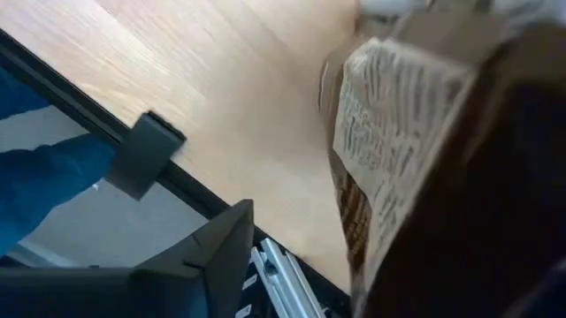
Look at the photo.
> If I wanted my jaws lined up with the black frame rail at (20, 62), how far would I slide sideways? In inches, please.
left: 5.7 in
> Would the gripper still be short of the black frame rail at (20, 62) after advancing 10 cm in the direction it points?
no
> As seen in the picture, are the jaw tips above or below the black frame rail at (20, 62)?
below
